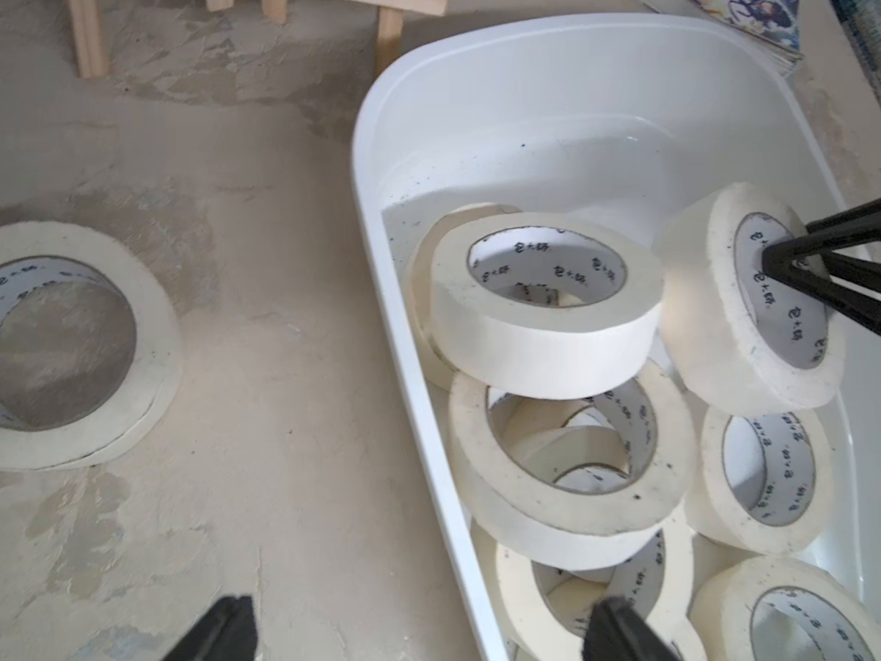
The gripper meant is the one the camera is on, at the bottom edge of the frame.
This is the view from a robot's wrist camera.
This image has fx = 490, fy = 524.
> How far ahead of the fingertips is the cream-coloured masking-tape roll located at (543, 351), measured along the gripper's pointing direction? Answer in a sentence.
The cream-coloured masking-tape roll located at (543, 351) lies ahead of the gripper tips, along the gripper axis, by 127 mm.
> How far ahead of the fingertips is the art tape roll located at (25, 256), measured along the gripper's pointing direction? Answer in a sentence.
The art tape roll located at (25, 256) lies ahead of the gripper tips, along the gripper axis, by 168 mm.
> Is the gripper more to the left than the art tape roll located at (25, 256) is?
no
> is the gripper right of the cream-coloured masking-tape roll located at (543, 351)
no
